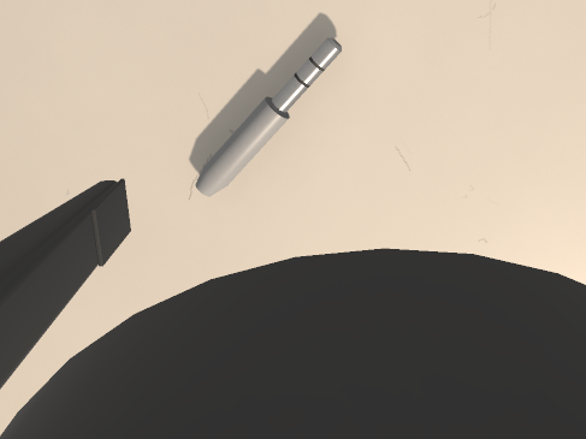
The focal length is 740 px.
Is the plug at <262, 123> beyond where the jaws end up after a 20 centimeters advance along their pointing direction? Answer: No.
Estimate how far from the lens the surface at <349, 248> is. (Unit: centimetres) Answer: 27.1 centimeters.
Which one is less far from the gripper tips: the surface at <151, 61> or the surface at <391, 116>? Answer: The surface at <391, 116>.
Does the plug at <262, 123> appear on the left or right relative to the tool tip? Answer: Left.
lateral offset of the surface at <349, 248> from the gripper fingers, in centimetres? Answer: Left: 1.2 centimeters.
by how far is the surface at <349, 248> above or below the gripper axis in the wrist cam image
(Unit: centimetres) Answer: Down: 6.1 centimeters.
